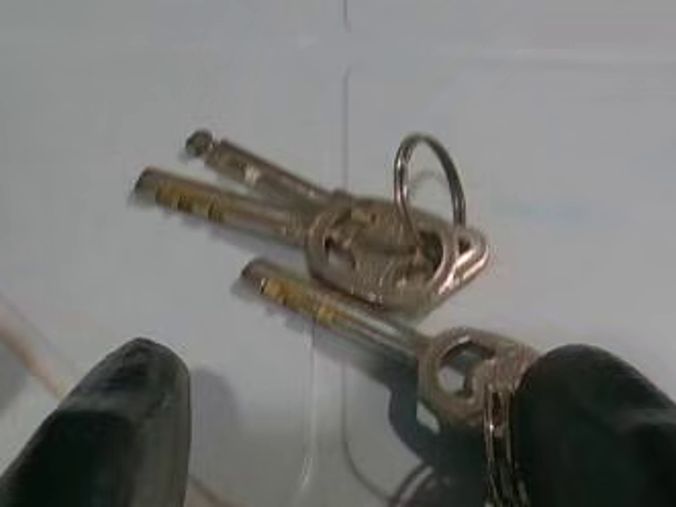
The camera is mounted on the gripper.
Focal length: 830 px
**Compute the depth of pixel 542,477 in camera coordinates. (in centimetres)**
10.0 cm.

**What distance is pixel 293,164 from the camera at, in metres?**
0.157 m.

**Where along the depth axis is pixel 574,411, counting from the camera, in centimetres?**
9.2 cm.

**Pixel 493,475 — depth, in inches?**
4.5 in.

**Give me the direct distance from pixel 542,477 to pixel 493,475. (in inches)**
0.6 in.

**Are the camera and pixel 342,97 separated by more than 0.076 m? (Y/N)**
Y.

